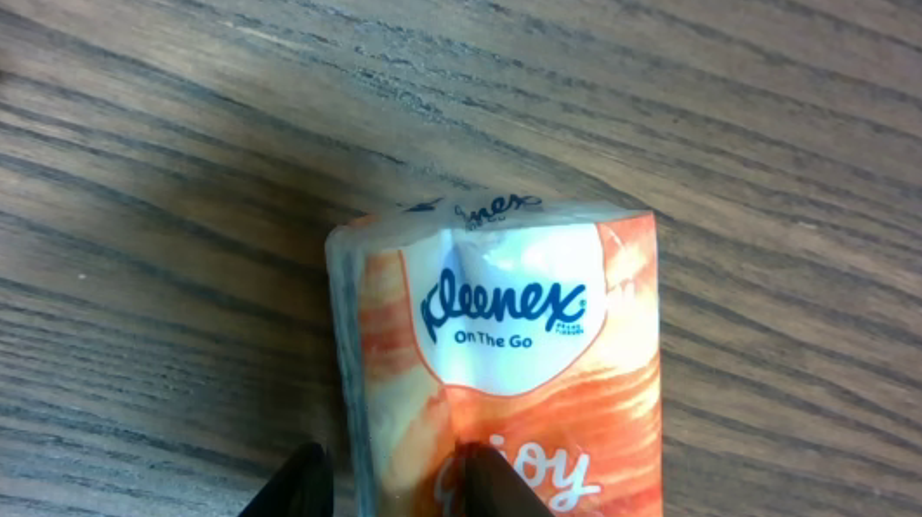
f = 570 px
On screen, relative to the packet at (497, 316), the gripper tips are lower.
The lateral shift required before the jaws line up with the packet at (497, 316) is 1.4 cm right.
